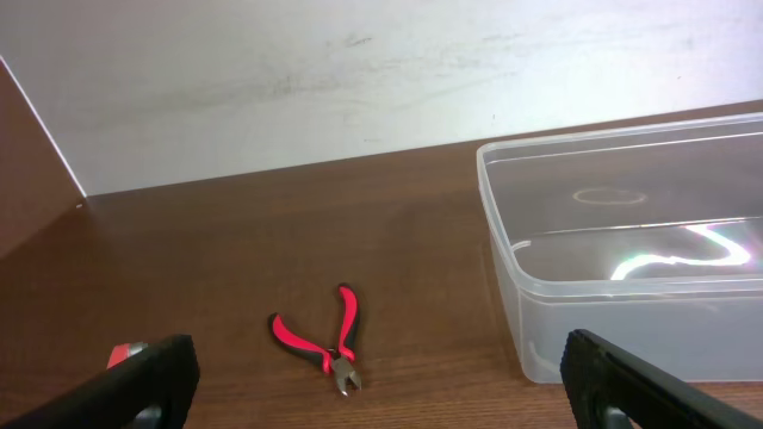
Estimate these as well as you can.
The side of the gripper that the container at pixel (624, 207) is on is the right.
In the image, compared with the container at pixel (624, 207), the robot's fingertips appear lower.
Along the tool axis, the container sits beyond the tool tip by 26 cm.
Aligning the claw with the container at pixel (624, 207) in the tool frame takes 23 cm right and 8 cm down.
